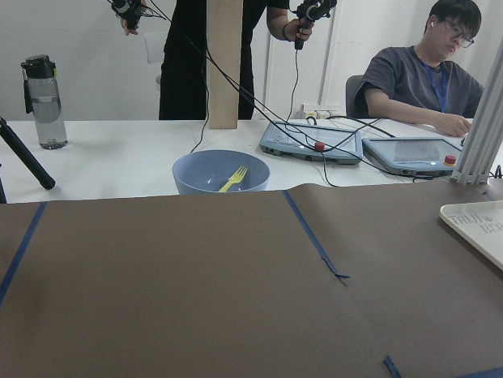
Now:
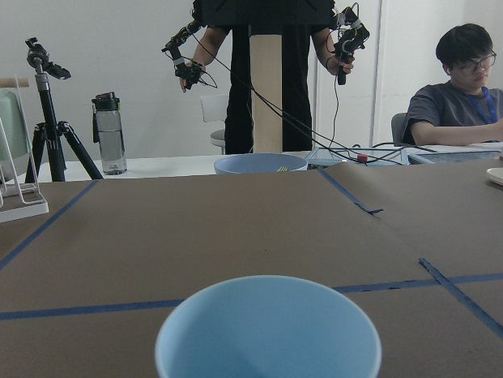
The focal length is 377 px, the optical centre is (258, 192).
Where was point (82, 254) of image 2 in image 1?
[49, 354]
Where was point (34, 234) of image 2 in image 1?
out of view
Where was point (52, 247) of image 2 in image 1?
[13, 343]
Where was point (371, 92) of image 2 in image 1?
[327, 36]
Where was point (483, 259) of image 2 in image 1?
[439, 357]
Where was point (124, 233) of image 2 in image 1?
[90, 313]
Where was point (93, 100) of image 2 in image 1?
[23, 65]
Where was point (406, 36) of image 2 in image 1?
out of view
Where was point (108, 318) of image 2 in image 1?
out of view
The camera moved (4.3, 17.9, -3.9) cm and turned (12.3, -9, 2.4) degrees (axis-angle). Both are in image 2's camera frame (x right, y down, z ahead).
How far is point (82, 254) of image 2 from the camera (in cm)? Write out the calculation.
Same point in image 1: (49, 354)
Lens distortion: small
Without the rotation = (49, 354) rotated by (-12.3, 9, -2.4) degrees = (109, 453)
Shift in y = 453 - 254 = 199 px
Pixels from centre = 453 - 192 = 261 px
Depth = (focal length · move down - pixels from centre · move ahead) / shift = (377 · 17.9 - 261 · (-3.9)) / 199 = (6748.3 - (-1017.9)) / 199 = 7766.2 / 199 = 39.0 cm
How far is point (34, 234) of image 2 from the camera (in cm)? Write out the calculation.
Same point in image 1: out of view, so can't triangulate
Estimated depth ≈ 43.6 cm
